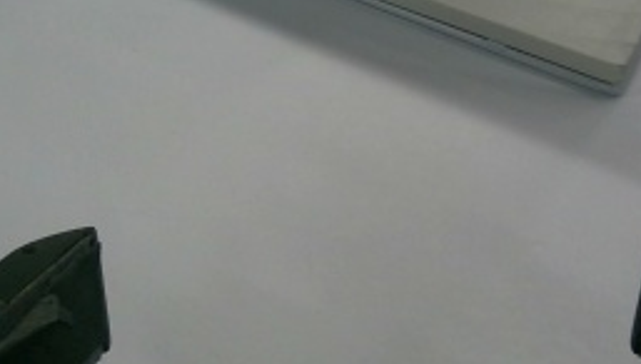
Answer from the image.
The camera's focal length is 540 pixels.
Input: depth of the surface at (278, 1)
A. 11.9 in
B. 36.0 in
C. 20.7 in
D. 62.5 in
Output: A.
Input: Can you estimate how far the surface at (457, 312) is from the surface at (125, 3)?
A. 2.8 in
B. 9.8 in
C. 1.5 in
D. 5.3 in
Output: B.
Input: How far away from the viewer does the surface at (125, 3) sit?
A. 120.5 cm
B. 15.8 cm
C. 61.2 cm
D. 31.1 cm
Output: D.
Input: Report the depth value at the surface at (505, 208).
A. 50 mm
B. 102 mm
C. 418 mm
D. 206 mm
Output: D.
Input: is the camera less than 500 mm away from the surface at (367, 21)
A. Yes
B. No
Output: A.
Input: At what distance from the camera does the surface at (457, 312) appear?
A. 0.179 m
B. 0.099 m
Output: A.
